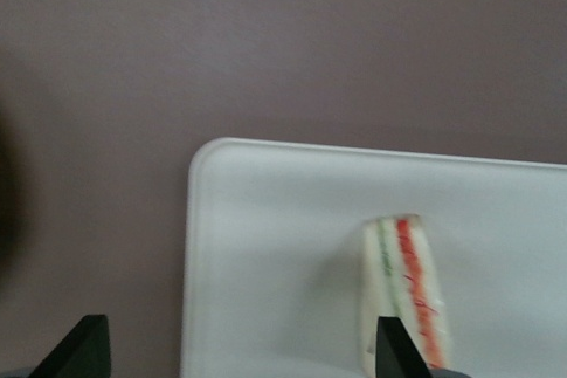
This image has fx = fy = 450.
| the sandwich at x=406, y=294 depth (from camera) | 13.9in |
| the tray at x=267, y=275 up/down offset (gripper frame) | Down: 3.0in |
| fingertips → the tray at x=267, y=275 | 9.6in |
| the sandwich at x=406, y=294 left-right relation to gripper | Right |
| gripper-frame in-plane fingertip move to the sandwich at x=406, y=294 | Right: 4.4in, then down: 2.8in |
